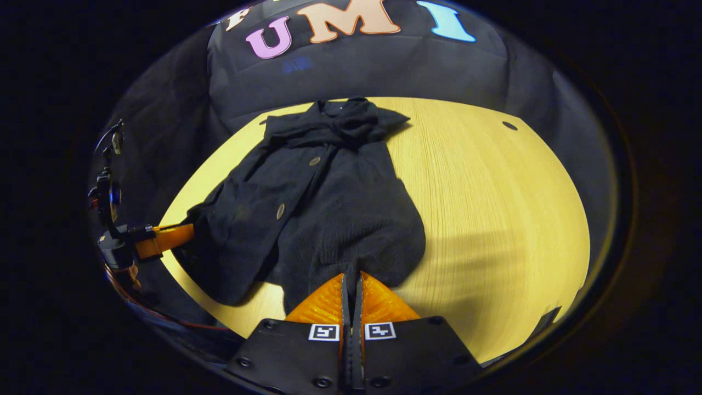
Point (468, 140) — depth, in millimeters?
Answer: 277 mm
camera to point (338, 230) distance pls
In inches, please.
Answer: 6.8 in
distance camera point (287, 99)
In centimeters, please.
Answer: 65.1 cm
